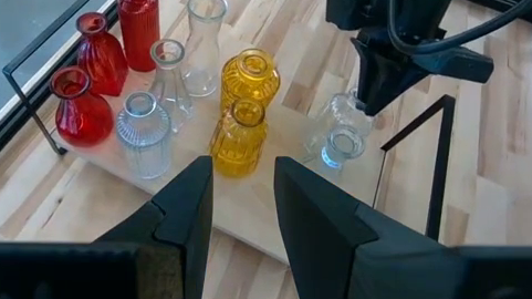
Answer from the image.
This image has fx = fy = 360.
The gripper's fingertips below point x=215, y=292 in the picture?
no

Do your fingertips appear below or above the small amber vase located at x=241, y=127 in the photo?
below

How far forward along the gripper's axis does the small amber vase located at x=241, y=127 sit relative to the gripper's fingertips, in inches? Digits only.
9.8

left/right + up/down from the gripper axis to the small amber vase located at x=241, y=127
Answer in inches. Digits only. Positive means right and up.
0.6, -3.5

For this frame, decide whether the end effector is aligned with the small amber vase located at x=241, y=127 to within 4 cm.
no

